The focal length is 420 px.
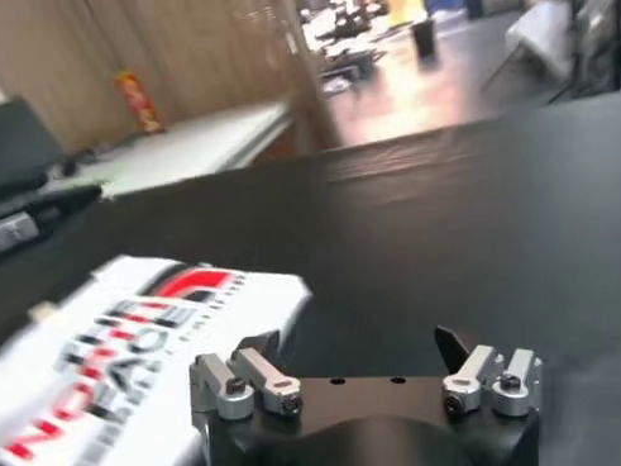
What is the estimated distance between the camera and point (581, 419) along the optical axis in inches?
8.27

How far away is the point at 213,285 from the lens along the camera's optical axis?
40.6 cm

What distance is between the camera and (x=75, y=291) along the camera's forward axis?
488mm

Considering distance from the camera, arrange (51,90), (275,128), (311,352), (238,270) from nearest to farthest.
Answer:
(311,352), (238,270), (275,128), (51,90)

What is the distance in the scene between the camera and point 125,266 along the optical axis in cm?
48.6

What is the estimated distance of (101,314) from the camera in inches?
16.12

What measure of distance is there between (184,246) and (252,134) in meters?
0.708

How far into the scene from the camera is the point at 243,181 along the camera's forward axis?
65.2 cm

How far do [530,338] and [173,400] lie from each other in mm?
245

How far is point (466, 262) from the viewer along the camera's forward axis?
0.349 m

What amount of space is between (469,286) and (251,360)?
0.682ft

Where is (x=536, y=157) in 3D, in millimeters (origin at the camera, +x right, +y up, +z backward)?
(268, 89, -474)

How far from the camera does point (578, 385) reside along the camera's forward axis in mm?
227

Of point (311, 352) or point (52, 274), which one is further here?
point (52, 274)

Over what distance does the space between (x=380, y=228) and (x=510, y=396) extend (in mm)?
299

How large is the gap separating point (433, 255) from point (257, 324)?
0.166m

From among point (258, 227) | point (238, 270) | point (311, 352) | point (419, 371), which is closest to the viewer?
point (419, 371)

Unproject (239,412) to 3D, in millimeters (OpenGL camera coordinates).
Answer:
(-25, -63, -147)

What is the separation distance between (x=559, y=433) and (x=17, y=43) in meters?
2.069

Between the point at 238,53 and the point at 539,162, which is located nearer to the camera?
the point at 539,162

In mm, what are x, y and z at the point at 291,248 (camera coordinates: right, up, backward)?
(-19, -17, -443)

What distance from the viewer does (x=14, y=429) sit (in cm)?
30.8
